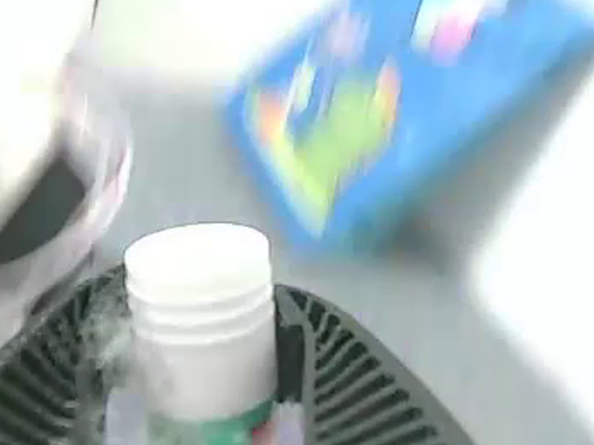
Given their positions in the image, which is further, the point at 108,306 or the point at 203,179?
the point at 203,179

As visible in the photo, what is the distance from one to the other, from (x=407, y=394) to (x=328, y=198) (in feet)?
1.607

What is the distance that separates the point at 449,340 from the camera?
1.893ft

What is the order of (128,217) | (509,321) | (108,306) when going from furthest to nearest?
(509,321) → (128,217) → (108,306)

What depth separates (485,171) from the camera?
633 millimetres

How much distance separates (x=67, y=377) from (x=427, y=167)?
1.575 ft

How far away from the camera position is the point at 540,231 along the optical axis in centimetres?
59.4

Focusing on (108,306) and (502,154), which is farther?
(502,154)

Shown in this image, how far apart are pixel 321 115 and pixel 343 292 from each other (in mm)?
149

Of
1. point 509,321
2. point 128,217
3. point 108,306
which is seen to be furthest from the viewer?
point 509,321

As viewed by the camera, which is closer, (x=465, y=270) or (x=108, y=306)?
(x=108, y=306)

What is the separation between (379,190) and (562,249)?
140 millimetres

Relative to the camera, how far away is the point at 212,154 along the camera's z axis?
0.660 metres

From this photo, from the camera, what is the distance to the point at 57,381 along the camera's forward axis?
101 millimetres

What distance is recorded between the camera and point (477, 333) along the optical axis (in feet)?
1.953

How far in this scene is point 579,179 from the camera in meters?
0.566

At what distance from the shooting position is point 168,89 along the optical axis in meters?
0.728

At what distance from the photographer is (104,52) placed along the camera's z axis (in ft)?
4.182

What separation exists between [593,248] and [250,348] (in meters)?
0.490

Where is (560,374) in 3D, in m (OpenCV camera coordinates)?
(0.190, 0.109, 0.584)

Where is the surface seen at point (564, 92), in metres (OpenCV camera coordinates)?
(0.197, -0.096, 0.574)

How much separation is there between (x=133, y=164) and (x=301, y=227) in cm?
14.2

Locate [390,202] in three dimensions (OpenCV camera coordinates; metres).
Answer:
(0.068, -0.015, 0.569)
